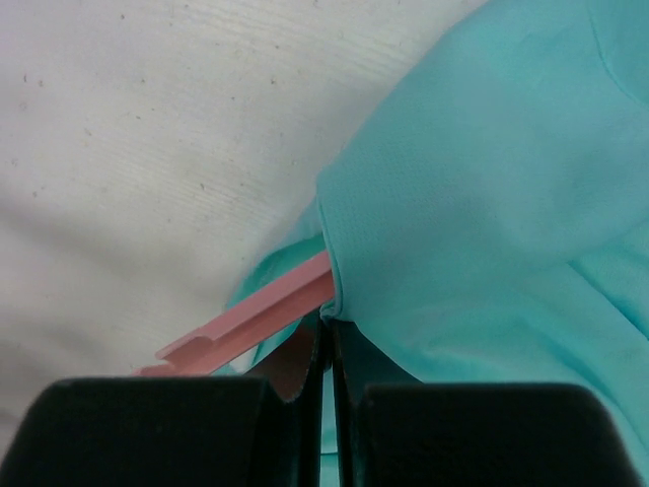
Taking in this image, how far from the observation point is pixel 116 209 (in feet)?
0.71

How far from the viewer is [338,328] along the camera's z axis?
0.366 feet

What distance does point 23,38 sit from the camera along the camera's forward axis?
0.19 m

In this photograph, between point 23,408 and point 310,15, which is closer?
point 310,15

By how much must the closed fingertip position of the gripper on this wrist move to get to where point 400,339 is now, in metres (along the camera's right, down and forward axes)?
(0.033, 0.024, 0.036)

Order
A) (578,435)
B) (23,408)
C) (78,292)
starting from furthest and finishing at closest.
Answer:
(23,408), (78,292), (578,435)

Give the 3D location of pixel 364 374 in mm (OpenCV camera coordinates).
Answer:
(6, 25, 80)

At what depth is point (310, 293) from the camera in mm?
127

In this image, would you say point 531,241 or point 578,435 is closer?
point 578,435

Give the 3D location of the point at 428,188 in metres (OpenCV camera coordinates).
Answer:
(0.040, -0.026, 0.166)

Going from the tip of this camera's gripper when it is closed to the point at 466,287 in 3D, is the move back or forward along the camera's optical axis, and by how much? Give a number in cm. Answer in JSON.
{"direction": "forward", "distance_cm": 3.2}

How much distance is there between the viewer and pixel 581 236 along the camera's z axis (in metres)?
0.18

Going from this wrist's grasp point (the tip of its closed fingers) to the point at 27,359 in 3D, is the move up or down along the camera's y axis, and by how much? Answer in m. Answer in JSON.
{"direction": "down", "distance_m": 0.053}

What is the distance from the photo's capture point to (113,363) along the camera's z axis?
250mm

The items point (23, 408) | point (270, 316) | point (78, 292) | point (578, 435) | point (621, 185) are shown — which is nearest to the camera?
point (578, 435)

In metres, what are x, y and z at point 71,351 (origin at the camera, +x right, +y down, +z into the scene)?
(-0.165, 0.064, 0.249)

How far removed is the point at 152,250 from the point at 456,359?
17.2 centimetres

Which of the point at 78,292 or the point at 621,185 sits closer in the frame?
the point at 621,185

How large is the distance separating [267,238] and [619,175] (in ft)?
0.55

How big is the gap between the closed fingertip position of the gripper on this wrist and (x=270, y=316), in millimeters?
31

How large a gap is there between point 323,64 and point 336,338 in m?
0.14

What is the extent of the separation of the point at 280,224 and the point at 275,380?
0.14 metres

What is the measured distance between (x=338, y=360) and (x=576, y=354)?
16.3 centimetres

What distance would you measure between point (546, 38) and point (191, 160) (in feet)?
0.56

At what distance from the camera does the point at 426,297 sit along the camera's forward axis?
0.586 feet

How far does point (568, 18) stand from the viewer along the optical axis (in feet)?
0.53

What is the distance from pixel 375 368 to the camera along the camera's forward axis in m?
0.08
